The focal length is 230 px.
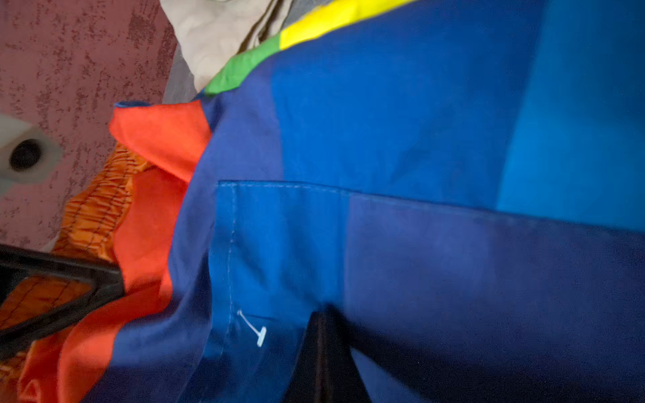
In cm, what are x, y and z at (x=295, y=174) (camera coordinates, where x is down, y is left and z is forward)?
(-0.8, 0.9, 8.8)

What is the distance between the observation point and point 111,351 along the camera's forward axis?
0.11m

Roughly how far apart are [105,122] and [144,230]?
36.1 cm

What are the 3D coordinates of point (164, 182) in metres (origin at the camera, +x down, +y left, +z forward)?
(-0.008, 0.098, 0.144)

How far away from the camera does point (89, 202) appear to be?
5.56 inches

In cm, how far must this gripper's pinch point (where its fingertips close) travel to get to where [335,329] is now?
1.7

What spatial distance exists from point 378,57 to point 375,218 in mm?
44

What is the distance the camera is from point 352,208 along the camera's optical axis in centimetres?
7.7

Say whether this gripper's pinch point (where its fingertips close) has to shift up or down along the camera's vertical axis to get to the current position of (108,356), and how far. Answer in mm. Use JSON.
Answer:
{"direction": "down", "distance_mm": 23}

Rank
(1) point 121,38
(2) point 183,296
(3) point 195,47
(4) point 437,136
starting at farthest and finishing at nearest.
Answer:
(1) point 121,38 → (3) point 195,47 → (2) point 183,296 → (4) point 437,136

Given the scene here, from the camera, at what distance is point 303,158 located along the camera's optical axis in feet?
0.27

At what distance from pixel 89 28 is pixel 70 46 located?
0.112ft

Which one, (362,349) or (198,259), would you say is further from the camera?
(198,259)

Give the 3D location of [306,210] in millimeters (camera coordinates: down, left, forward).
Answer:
(5, 5, 88)

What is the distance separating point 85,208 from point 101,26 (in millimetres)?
340

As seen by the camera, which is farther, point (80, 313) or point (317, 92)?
point (80, 313)

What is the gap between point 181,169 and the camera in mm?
132

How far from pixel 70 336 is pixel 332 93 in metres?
0.16

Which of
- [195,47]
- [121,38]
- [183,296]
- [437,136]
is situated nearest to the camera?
[437,136]

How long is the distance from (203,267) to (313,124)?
8.7 centimetres

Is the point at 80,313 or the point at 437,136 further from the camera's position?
the point at 80,313

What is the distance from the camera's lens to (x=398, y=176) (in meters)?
0.07

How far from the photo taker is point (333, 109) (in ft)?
0.23

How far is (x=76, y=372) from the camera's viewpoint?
0.347 ft

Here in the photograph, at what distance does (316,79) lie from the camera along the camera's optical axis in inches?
2.80

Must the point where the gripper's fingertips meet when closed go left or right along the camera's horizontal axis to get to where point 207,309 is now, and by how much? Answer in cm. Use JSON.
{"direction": "left", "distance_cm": 5.5}

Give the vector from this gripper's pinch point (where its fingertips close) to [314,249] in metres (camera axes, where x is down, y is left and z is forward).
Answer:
(-0.031, 0.001, -0.004)
